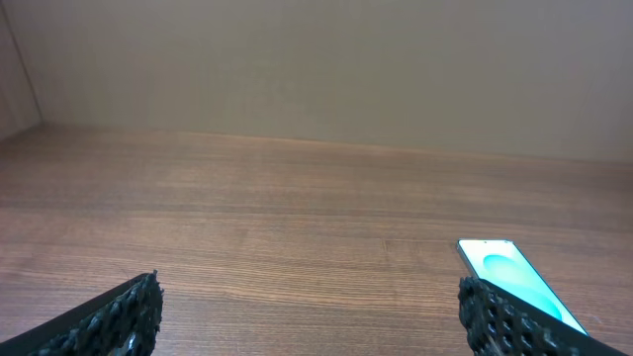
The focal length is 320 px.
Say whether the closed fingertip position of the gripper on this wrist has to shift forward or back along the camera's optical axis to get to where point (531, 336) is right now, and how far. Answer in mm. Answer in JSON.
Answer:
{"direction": "back", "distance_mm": 26}

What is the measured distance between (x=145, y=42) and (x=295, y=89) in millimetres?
269

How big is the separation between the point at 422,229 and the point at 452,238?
0.04 m

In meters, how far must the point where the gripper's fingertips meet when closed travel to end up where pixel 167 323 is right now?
0.23

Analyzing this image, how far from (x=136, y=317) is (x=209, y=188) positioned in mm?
391

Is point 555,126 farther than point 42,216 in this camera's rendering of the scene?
Yes

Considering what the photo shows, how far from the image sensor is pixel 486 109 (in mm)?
592

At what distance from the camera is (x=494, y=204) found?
0.47 metres

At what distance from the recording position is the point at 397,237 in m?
0.39

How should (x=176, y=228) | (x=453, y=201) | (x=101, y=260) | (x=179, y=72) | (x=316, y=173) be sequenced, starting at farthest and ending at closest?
(x=179, y=72) → (x=316, y=173) → (x=453, y=201) → (x=176, y=228) → (x=101, y=260)

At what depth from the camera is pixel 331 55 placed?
0.55m

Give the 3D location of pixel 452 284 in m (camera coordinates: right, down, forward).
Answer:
(0.140, 0.109, 0.330)

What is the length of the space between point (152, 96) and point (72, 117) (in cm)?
17.6

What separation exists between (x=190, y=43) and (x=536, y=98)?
625 millimetres

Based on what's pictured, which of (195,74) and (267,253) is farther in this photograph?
(195,74)

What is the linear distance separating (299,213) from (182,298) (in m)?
0.17

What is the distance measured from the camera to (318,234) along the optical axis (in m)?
0.39

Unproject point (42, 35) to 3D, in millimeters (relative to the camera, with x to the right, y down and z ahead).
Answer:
(-476, -249, 549)

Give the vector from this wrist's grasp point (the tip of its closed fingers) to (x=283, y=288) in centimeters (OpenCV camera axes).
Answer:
(-3.2, 7.3, 21.7)

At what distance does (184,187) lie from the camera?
0.46 meters

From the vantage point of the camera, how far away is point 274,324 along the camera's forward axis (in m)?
0.28

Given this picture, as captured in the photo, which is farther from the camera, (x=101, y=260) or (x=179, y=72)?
(x=179, y=72)

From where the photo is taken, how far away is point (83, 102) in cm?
60.7

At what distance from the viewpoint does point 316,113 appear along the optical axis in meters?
0.60

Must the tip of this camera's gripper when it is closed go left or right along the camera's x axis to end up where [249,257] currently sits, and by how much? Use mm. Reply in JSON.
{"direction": "left", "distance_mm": 72}

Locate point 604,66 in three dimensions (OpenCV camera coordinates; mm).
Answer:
(498, -194, 549)

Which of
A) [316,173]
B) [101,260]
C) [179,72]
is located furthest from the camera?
[179,72]
